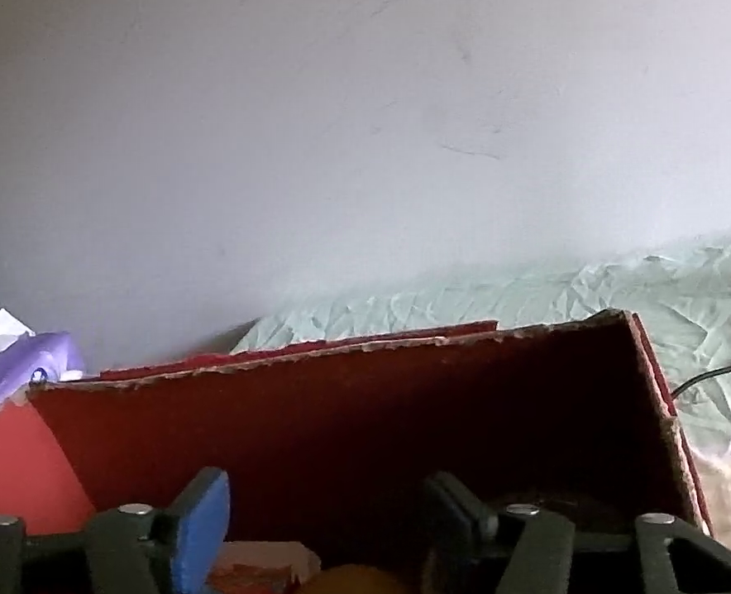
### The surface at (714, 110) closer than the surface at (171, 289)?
yes

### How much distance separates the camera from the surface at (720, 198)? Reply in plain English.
That's 0.516 meters.

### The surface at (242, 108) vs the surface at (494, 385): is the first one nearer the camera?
no

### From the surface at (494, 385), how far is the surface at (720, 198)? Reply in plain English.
My estimate is 0.430 meters.

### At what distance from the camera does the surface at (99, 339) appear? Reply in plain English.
I'd say 0.740 meters.

